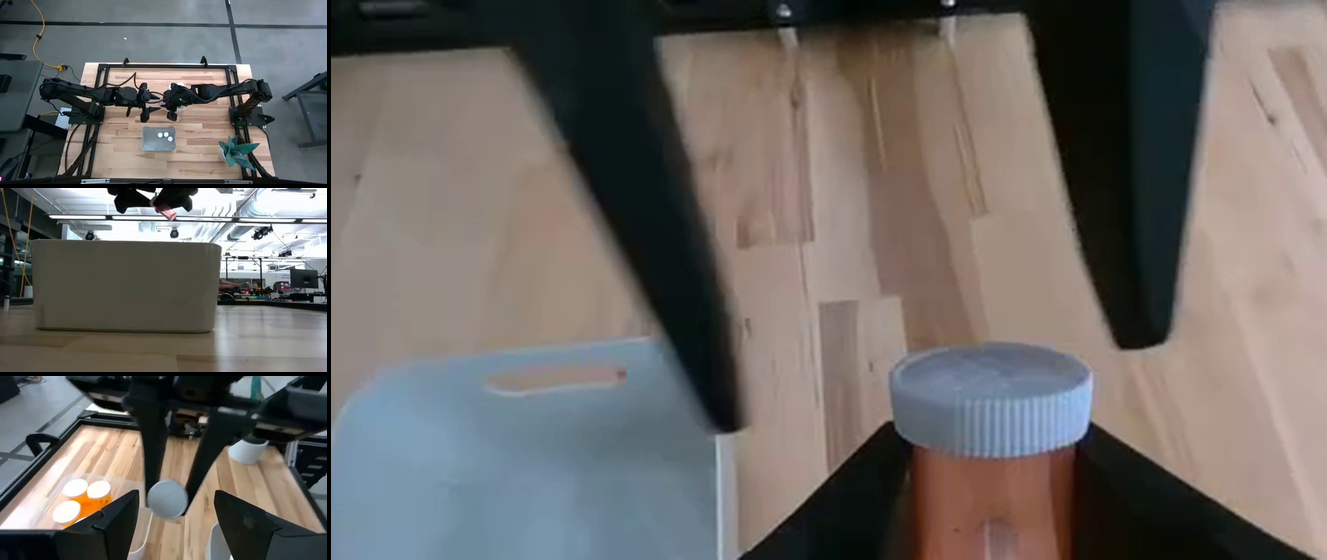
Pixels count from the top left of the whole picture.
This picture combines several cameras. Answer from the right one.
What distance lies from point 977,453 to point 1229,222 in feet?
1.24

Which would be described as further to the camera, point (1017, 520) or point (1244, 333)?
point (1244, 333)

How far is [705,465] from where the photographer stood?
13.58 inches

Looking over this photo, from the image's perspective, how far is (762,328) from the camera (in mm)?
386

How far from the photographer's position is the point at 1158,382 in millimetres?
347

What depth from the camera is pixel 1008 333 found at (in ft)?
1.22

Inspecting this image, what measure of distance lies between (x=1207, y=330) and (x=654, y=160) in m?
0.35

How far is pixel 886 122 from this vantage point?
18.00 inches

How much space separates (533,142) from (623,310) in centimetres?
13.9

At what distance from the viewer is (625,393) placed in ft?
1.06

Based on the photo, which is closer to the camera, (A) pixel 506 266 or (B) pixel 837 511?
(B) pixel 837 511

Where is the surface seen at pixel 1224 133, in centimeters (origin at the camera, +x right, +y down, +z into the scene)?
(24.8, -9.3, 43.0)

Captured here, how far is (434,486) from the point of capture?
336 mm

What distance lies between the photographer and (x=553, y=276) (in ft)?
1.36

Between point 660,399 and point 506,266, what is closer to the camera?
point 660,399

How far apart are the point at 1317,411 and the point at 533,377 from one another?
0.37 meters

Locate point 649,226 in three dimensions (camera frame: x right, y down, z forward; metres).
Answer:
(-0.022, -0.006, 0.095)

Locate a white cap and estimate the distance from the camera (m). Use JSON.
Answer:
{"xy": [992, 399], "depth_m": 0.087}
